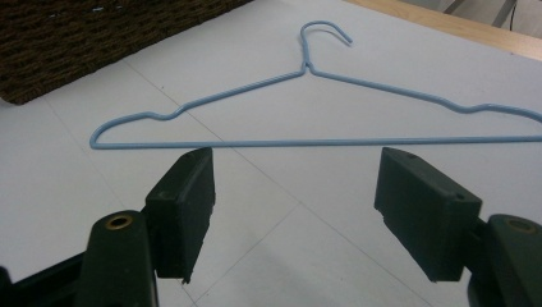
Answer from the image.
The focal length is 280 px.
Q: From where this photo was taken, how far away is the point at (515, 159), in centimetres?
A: The z-distance from the camera to the point at (515, 159) is 21.4 cm.
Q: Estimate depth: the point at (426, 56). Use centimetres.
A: Seen from the camera, the point at (426, 56) lies at a depth of 30.8 cm.
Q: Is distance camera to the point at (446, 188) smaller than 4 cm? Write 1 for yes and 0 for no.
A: 0
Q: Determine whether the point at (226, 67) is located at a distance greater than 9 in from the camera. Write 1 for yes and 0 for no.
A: 1
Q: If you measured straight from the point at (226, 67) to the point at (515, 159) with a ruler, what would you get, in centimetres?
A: Between the point at (226, 67) and the point at (515, 159), the distance is 27.9 cm.
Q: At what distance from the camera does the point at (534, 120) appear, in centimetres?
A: The distance from the camera to the point at (534, 120) is 23.9 cm.
